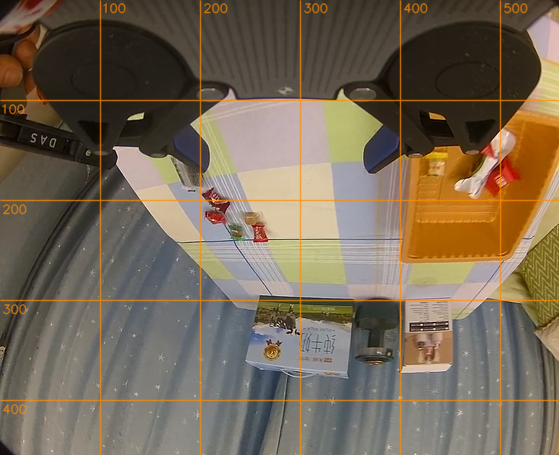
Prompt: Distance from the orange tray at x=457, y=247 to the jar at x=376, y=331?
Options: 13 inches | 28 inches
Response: 13 inches

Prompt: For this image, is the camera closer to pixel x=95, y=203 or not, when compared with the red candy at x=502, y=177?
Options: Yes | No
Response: No

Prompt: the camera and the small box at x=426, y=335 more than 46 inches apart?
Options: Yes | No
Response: No

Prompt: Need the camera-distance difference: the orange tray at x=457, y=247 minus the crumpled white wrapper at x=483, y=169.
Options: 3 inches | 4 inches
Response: 4 inches

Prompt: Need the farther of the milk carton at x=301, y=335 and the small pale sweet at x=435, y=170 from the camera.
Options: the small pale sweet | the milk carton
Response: the milk carton

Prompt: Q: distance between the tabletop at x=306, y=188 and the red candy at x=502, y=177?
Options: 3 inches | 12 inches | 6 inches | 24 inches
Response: 12 inches

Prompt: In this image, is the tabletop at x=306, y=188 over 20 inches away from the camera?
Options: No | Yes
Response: No

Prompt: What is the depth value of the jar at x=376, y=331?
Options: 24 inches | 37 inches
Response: 24 inches

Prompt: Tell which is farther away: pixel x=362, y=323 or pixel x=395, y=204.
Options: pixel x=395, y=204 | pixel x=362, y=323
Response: pixel x=362, y=323

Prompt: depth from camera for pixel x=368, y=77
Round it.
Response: 2 inches

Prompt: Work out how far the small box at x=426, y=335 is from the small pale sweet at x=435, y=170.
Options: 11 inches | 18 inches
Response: 18 inches

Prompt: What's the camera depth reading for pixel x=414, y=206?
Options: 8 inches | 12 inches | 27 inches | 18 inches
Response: 12 inches

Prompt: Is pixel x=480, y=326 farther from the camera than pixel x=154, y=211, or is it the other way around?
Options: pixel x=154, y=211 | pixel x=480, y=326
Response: pixel x=480, y=326

